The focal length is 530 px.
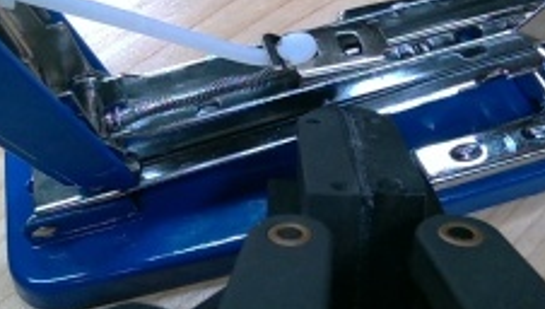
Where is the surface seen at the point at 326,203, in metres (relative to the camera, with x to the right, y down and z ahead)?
(0.008, 0.007, 0.074)

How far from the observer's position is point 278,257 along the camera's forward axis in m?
0.064

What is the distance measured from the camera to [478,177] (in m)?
0.112

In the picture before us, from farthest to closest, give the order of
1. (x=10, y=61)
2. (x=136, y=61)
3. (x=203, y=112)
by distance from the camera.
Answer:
(x=136, y=61) → (x=203, y=112) → (x=10, y=61)

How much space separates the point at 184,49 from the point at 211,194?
2.23 inches

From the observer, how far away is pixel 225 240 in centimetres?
10.7

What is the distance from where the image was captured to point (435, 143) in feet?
0.371

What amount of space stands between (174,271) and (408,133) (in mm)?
57

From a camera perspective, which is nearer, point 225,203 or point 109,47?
point 225,203

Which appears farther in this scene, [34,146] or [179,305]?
[179,305]

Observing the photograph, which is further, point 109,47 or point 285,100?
point 109,47

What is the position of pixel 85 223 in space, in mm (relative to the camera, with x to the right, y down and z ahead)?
(-37, 14, 106)

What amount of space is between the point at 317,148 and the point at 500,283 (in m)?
0.035

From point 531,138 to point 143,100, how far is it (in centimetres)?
8.2

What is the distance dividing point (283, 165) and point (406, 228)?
0.116ft

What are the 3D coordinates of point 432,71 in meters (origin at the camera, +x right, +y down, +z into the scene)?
(0.034, -0.018, 0.110)

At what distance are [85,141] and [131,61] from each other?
0.064 metres

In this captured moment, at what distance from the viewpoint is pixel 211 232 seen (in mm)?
108

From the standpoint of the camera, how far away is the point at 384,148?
0.276 feet

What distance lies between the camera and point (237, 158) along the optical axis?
0.346 ft

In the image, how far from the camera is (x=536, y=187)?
0.390ft

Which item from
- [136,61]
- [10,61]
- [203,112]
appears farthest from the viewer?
[136,61]

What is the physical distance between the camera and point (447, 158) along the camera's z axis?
11.0 centimetres
